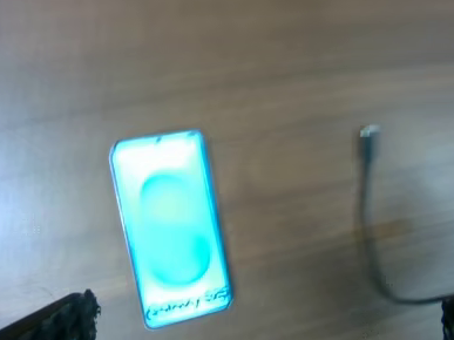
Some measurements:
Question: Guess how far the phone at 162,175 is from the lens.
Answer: Roughly 0.301 m

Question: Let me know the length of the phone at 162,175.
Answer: Roughly 0.150 m

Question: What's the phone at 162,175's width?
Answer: Roughly 0.073 m

